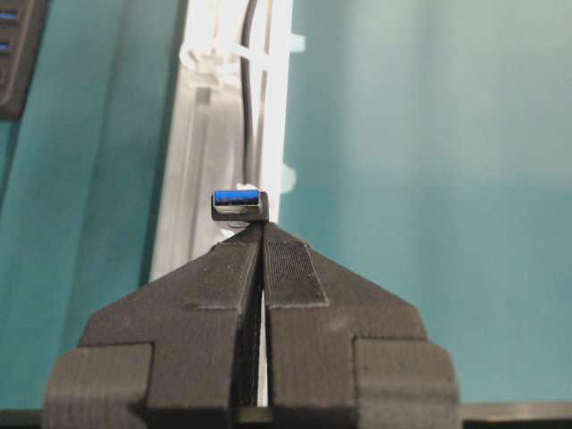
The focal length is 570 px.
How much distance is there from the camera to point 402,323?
0.084 metres

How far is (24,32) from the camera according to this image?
1.064 ft

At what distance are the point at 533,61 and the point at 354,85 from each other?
0.120 metres

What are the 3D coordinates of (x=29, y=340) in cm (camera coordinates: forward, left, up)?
(28.0, 12.2, -6.4)

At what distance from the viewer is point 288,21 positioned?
34.2cm

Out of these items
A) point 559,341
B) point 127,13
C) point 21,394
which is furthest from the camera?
point 127,13

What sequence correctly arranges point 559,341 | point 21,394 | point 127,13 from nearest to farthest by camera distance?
point 21,394
point 559,341
point 127,13

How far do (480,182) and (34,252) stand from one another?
0.822 feet

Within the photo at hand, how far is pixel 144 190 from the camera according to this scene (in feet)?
1.021

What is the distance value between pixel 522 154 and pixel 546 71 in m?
0.064

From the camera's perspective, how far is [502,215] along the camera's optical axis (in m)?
0.326

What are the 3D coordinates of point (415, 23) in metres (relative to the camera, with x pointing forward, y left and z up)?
(0.365, -0.090, 0.120)

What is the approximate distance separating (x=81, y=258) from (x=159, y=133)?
0.082m

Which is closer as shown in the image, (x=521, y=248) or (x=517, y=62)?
(x=521, y=248)

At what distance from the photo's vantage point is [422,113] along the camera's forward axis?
13.53 inches

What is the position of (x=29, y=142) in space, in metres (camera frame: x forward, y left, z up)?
(0.315, 0.136, 0.038)

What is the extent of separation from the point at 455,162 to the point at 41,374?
0.252 m

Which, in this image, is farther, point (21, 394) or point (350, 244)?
point (350, 244)

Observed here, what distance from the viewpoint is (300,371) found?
76mm

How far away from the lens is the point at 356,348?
79 mm

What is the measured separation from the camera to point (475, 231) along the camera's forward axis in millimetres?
321

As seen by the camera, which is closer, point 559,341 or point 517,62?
point 559,341

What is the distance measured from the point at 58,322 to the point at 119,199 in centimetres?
7.1
